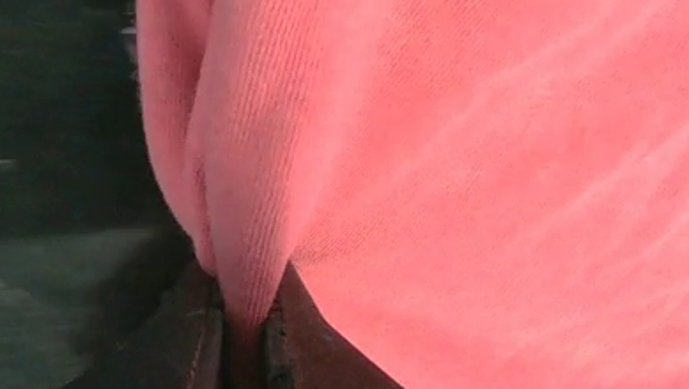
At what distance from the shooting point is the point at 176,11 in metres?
0.129

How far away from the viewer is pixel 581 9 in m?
0.151

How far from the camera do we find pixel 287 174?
4.78 inches

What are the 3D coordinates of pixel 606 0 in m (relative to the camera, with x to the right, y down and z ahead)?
(0.050, -0.037, 0.152)

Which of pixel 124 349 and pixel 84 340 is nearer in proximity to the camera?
pixel 124 349

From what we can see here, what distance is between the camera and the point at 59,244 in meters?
0.157

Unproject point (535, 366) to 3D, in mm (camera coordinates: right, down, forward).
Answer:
(47, 43, 199)

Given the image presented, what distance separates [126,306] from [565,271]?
101 mm

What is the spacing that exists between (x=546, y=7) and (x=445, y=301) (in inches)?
2.67

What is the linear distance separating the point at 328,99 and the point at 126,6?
0.043 m

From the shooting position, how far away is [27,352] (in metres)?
0.169

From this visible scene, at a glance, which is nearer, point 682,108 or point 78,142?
point 78,142

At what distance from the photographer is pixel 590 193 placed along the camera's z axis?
0.174m

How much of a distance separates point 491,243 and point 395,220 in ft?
0.086

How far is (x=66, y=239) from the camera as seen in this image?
15.7cm

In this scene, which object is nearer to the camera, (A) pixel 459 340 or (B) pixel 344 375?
(B) pixel 344 375

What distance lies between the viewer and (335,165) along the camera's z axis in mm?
140

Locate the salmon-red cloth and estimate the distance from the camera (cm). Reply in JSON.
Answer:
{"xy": [581, 62], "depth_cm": 15.7}
